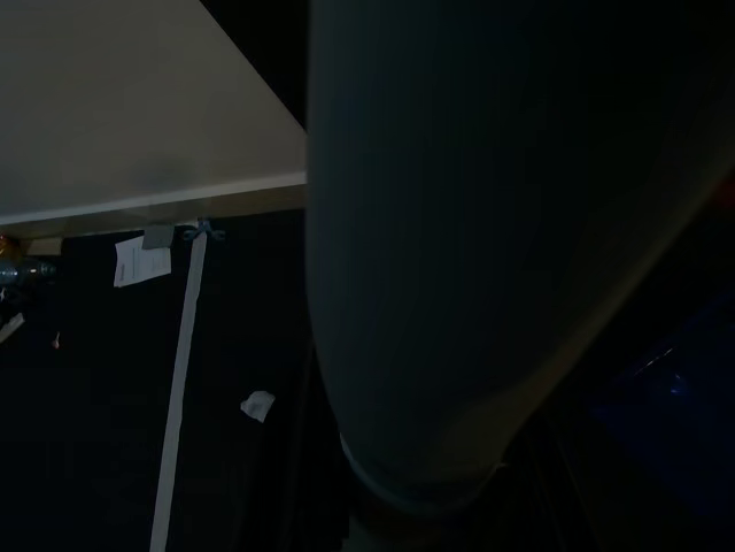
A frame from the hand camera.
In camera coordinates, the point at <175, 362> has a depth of 32.9 inches.
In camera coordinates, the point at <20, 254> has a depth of 40.0 inches.
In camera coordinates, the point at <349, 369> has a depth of 2.5 inches.
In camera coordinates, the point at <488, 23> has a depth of 2.5 inches.
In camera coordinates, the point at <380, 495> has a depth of 2.8 inches.
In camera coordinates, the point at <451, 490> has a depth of 2.8 inches.
